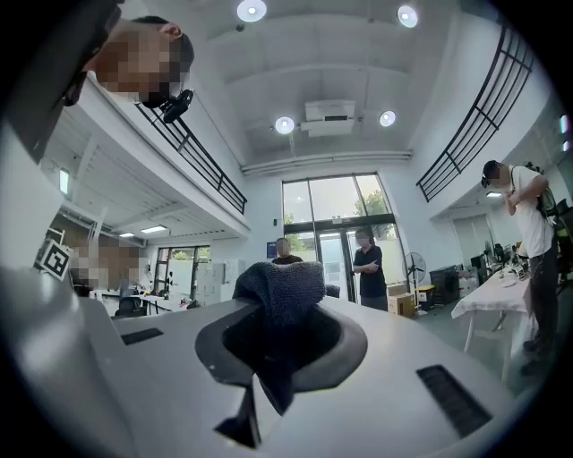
**Which would the camera see as farther away: the surface at [289, 189] or the surface at [201, 111]?
(A) the surface at [289, 189] (B) the surface at [201, 111]**
(A) the surface at [289, 189]

**For the surface at [225, 175] and the surface at [216, 195], whose distance to the camera is larger?
(A) the surface at [216, 195] (B) the surface at [225, 175]**
(B) the surface at [225, 175]

**At what distance from the camera does the surface at [269, 151] appear?
(A) 499 cm (B) 347 cm**
(A) 499 cm

**Is the surface at [205, 127] nearer to the camera than the surface at [397, 269], or the other way round?
(A) the surface at [205, 127] (B) the surface at [397, 269]**
(A) the surface at [205, 127]

**Roughly how far is the surface at [289, 189] from the surface at [216, 195] in the actual scene?
(A) 148 cm (B) 285 cm (C) 1052 cm (D) 548 cm**
(B) 285 cm

